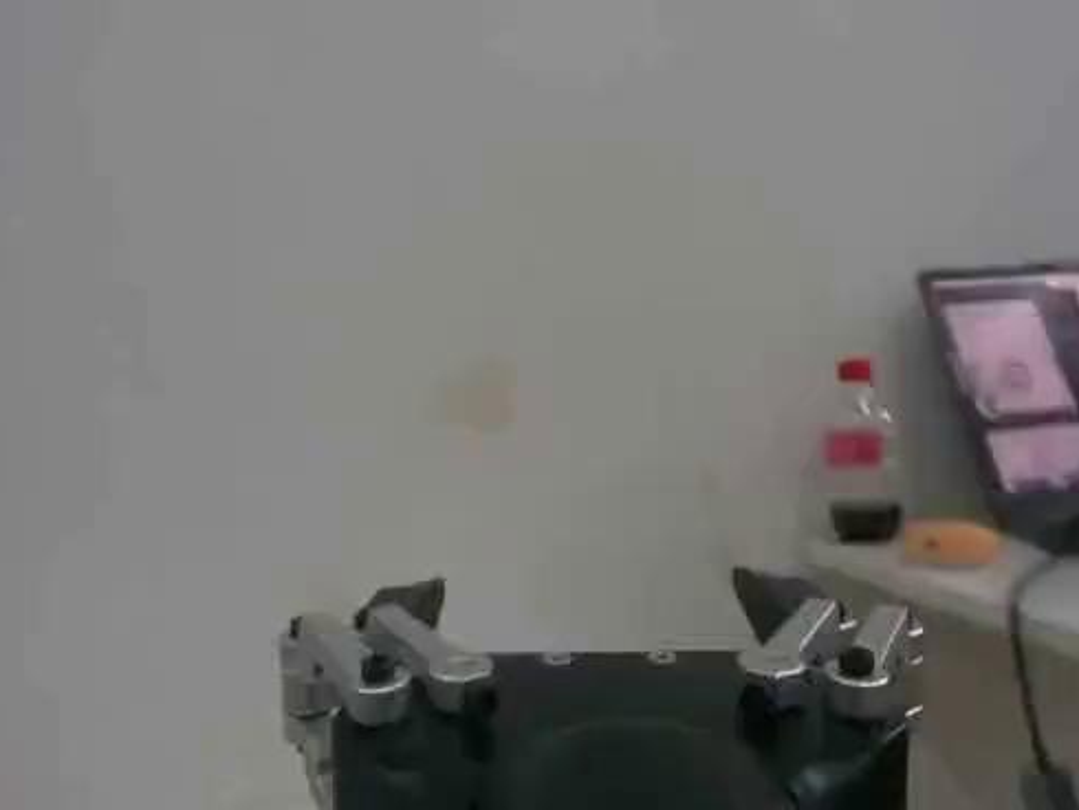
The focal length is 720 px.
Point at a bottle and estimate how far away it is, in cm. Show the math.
Position in the image: (857, 443)
Edge pixels: (851, 360), (866, 542)
Apparent size = sqrt((866 - 851)^2 + (542 - 360)^2) = 183 px
True size ≈ 16.6 cm
Distance from the camera = focal length * true size / apparent size = 720 * 16.6 / 183 = 65.3 cm
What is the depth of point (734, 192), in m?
0.70
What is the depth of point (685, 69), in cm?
69.2
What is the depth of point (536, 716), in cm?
12.4
